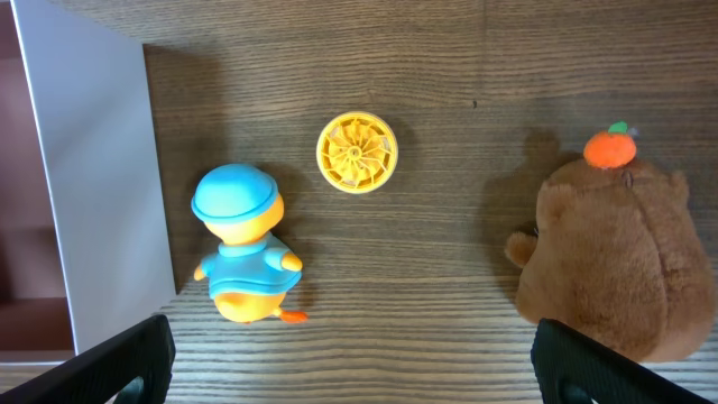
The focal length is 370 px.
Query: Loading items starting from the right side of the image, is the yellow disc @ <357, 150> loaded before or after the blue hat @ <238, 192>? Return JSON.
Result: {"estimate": "before"}
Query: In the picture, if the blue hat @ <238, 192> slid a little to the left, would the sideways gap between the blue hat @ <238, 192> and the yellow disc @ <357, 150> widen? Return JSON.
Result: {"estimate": "yes"}
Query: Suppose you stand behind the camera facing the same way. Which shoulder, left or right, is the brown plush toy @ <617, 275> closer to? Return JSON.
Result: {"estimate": "right"}
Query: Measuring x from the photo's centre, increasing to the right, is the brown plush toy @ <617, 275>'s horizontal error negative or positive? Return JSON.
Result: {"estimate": "positive"}
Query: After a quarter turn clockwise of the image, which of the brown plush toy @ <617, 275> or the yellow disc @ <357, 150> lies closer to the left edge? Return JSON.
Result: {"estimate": "the brown plush toy"}
